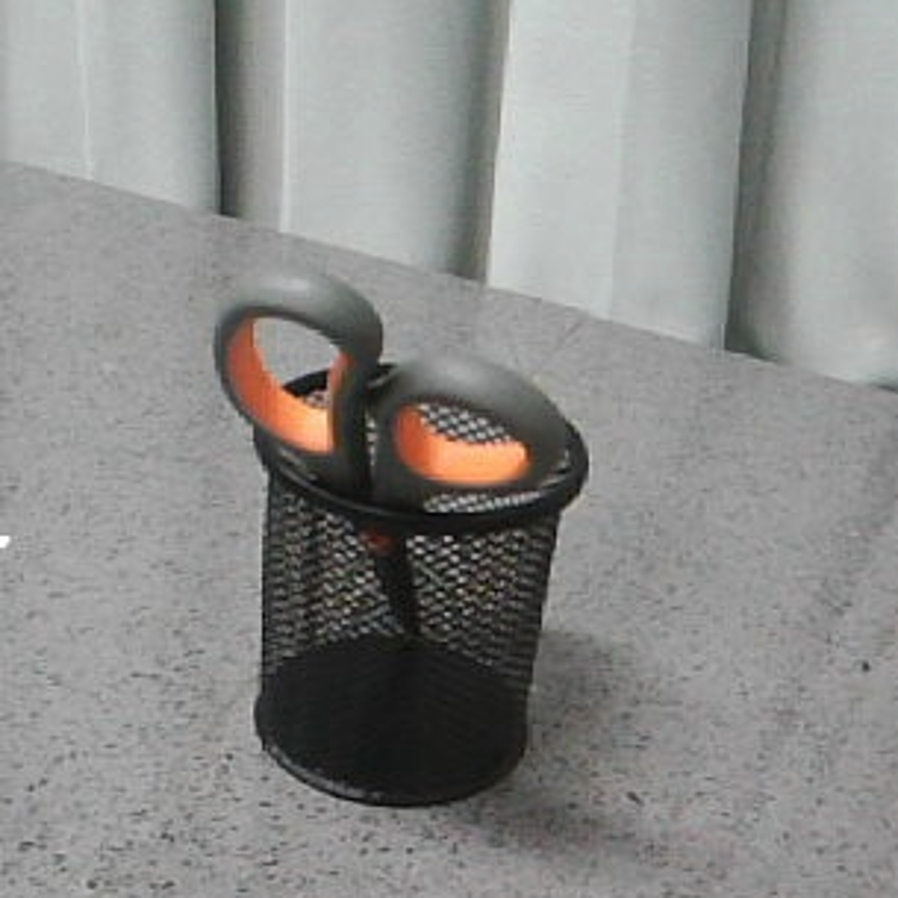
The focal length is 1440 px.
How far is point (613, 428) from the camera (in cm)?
62.8
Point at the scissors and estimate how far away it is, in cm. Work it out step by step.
Position in the image: (363, 457)
Opposite edges: (218, 326), (526, 488)
Size in the image = sqrt((526 - 218)^2 + (488 - 326)^2) = 348 px
Actual size ≈ 7.5 cm
Depth = focal length * actual size / size in the image = 1440 * 7.5 / 348 = 31.0 cm
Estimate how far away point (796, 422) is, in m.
0.659
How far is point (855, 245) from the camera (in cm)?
71.9
